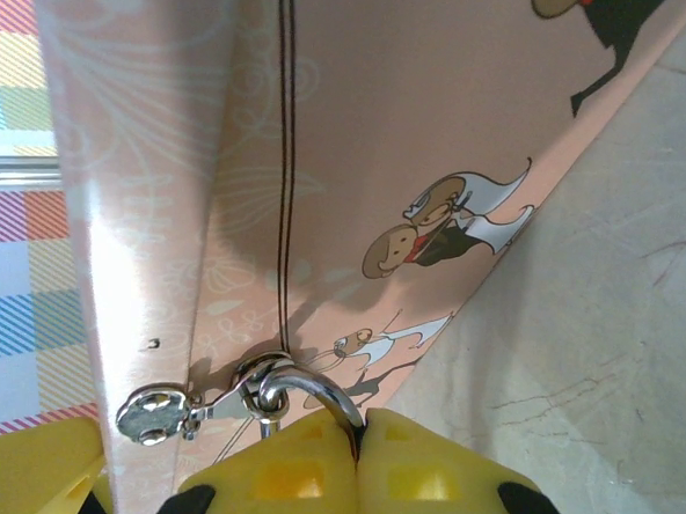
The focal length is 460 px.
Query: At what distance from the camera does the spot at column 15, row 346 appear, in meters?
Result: 0.629
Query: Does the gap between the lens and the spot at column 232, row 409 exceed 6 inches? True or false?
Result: false
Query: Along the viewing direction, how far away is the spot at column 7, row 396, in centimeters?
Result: 60.2
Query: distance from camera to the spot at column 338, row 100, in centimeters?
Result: 6.2
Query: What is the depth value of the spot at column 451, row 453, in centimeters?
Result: 7.1
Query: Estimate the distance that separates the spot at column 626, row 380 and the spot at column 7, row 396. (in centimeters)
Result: 73.8
